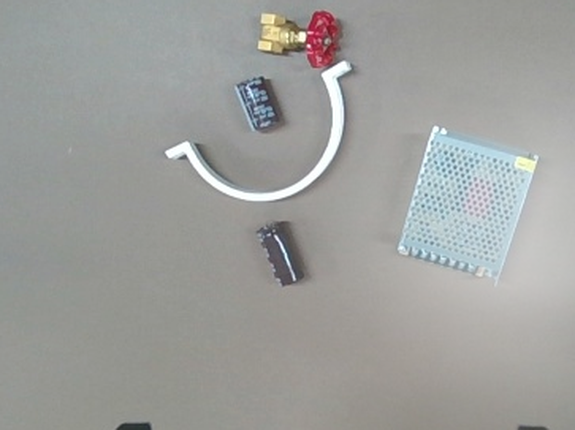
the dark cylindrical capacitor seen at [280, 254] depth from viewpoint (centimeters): 61.4
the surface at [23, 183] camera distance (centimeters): 68.3
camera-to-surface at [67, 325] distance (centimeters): 70.0
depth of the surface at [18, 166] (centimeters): 68.1
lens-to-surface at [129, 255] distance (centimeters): 67.2
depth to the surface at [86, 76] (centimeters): 65.1
